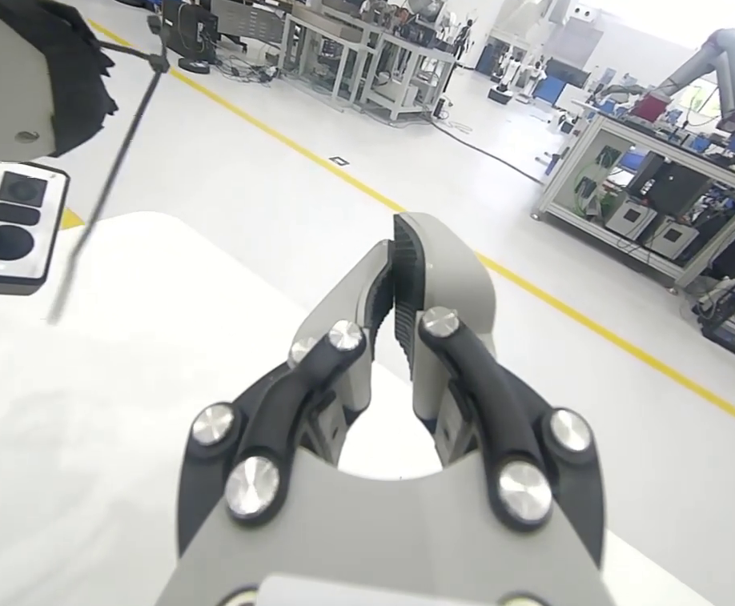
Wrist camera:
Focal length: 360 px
How far away from the viewer does pixel x=40, y=492 sit, in meters? Just the number.
0.32
depth from camera for pixel x=557, y=401
In meters, please. Just the number.
1.52
I'm trying to figure out how much farther back pixel x=499, y=234 is than pixel x=545, y=381. Any idea, in meters? Just the number.
0.90
Which is farther away in this picture, pixel x=184, y=38 or pixel x=512, y=142?
pixel x=512, y=142
how far pixel x=512, y=142 from pixel x=545, y=381
In meters, please. Just the number.
4.11
Compute the depth of pixel x=311, y=362 in camera coordinates. In meters, please. Just the number.
0.08
